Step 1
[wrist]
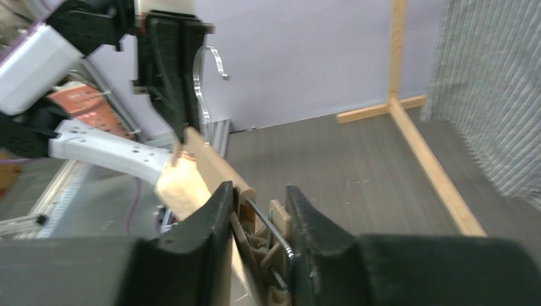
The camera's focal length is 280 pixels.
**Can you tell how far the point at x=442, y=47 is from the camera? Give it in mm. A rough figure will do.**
293

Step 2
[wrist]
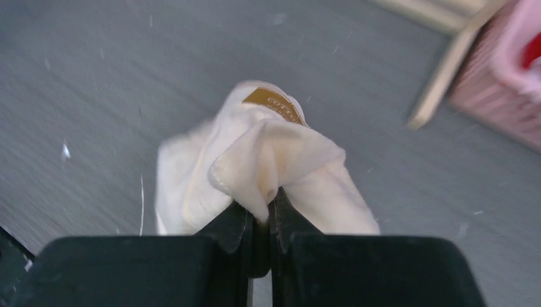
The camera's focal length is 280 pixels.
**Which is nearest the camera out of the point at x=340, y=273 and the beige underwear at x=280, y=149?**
point at x=340, y=273

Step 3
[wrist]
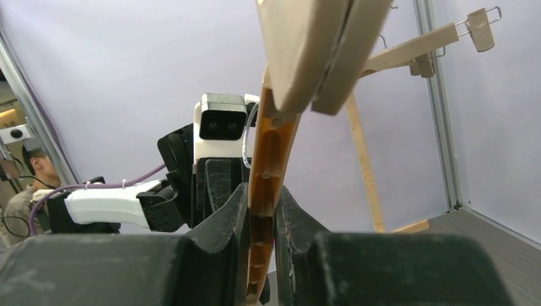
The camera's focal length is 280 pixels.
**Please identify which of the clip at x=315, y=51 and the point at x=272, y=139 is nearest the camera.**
clip at x=315, y=51

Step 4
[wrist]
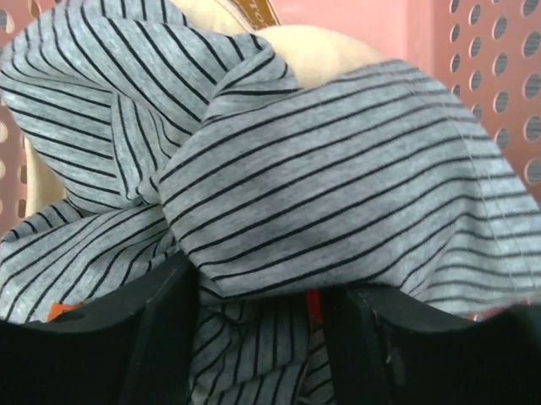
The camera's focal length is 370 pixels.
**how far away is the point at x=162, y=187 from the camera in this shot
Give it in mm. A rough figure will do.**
104

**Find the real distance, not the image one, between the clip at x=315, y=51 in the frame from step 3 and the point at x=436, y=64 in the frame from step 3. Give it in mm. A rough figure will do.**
832

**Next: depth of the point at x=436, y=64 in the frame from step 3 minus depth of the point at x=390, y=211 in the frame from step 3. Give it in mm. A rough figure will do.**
-118

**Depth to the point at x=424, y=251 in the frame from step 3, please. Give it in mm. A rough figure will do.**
33

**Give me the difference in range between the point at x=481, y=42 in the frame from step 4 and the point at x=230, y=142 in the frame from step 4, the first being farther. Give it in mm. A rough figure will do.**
59

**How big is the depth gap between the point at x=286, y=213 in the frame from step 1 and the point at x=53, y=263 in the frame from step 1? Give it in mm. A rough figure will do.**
81

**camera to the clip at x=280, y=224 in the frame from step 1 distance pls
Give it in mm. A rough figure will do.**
116

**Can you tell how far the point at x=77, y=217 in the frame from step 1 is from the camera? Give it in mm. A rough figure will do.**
742

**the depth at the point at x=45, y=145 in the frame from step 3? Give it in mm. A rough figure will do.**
700

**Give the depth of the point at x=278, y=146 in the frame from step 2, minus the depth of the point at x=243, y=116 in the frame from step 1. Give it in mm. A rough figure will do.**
-731

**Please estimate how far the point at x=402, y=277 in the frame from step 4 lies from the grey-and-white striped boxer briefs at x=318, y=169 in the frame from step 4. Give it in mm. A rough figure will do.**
36

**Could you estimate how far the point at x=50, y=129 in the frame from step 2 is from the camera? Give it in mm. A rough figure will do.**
318

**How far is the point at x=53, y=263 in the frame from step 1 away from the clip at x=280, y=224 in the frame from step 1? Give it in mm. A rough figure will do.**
91

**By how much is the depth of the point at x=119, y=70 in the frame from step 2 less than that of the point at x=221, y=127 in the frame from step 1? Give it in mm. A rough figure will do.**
506

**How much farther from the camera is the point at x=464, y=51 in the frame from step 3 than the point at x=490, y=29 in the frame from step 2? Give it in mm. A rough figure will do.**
378

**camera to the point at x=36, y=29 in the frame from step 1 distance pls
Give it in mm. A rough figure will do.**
339

